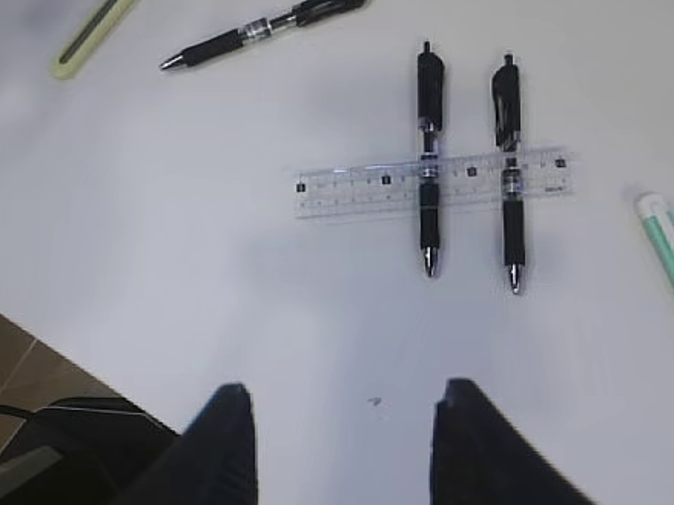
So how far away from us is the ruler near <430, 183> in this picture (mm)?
435 mm

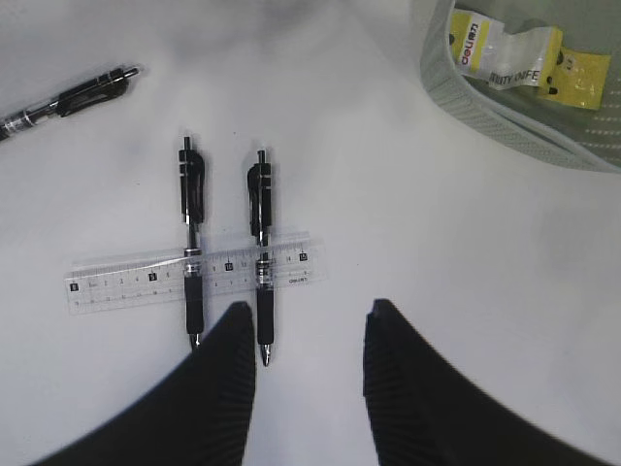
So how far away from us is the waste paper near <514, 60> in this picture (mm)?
322 mm

